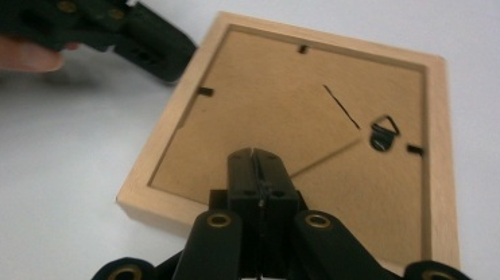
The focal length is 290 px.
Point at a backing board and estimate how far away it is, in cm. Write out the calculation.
Location: (287, 121)
Endpoints: (162, 115), (454, 168)
Apparent size = sqrt((454 - 162)^2 + (168 - 115)^2) = 297 px
Real size ≈ 11.6 cm
Depth = focal length * real size / apparent size = 290 * 11.6 / 297 = 11.3 cm
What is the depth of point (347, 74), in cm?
14.4
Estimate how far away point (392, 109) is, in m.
0.133
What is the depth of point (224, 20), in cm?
15.9
